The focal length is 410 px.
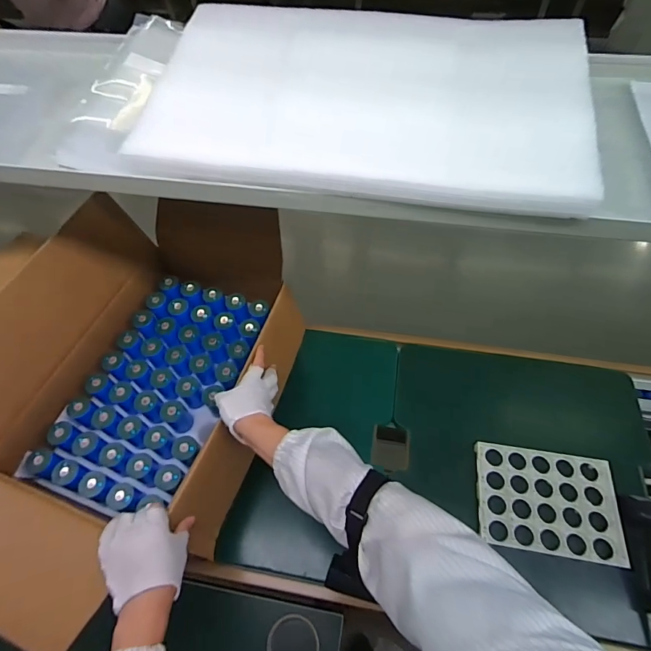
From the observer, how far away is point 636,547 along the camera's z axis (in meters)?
0.661

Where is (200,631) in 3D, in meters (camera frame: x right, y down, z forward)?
(-0.215, 0.524, 0.696)

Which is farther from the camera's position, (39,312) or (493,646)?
(39,312)

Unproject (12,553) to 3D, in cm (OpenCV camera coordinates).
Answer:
(-47.5, 34.6, 61.8)

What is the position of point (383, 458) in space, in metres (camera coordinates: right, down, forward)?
(0.115, 0.263, 0.807)

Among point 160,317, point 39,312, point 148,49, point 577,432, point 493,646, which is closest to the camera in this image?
point 493,646

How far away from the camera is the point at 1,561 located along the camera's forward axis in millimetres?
605

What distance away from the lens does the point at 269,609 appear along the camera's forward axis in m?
0.713

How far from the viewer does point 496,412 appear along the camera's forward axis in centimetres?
104.8

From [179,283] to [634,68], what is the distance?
2.608 ft

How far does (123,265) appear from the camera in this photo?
0.783 m

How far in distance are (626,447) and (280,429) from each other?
0.753 meters

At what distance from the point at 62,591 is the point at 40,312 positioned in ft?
1.477

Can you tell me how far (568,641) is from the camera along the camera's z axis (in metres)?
0.280

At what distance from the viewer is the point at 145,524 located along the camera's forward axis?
0.524 m

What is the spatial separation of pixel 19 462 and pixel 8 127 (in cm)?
49.6

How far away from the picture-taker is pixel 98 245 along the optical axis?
29.11 inches

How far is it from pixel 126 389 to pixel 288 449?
1.245ft

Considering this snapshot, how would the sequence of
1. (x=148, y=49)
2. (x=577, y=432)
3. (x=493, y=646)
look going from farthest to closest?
1. (x=577, y=432)
2. (x=148, y=49)
3. (x=493, y=646)

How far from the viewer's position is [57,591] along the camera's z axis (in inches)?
25.54

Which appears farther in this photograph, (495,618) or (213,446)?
(213,446)

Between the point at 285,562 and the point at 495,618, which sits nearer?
the point at 495,618

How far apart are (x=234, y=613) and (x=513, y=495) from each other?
21.18 inches
